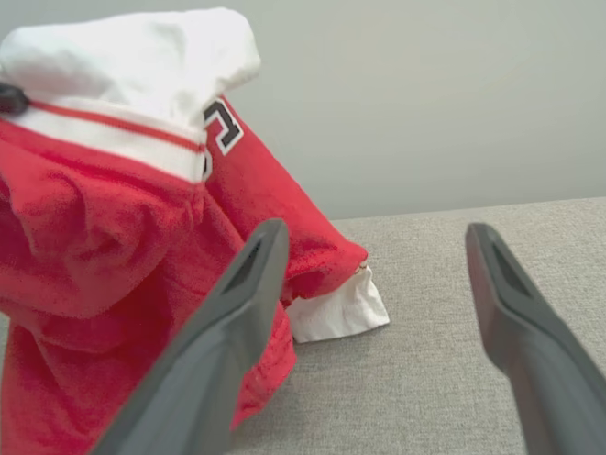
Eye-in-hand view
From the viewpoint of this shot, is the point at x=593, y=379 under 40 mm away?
Nope
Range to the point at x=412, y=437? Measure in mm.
About 214 mm.
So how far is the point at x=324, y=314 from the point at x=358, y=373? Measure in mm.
39 mm
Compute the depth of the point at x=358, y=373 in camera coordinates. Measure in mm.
The camera is 252 mm from the point at x=358, y=373.
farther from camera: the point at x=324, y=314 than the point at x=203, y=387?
Yep
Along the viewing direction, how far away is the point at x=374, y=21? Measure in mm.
About 500 mm.
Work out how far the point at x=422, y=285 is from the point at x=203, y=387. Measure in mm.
About 252 mm.
